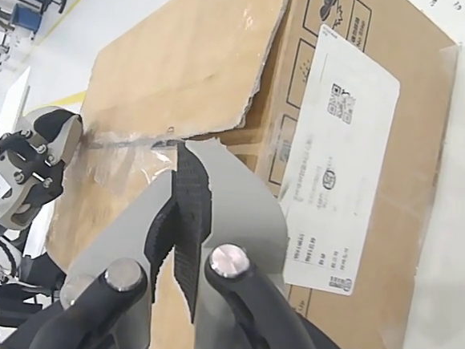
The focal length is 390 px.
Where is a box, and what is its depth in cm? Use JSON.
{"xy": [222, 62], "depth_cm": 19.9}
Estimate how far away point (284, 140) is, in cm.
17.6
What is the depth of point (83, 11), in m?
4.14
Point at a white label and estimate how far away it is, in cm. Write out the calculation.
Pixel: (333, 174)
Opposite edges: (305, 287), (361, 52)
Apparent size = sqrt((361 - 305)^2 + (287 - 52)^2) = 242 px
Physical size ≈ 12.6 cm
Distance from the camera = focal length * physical size / apparent size = 390 * 12.6 / 242 = 20.3 cm
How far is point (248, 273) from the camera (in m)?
0.09
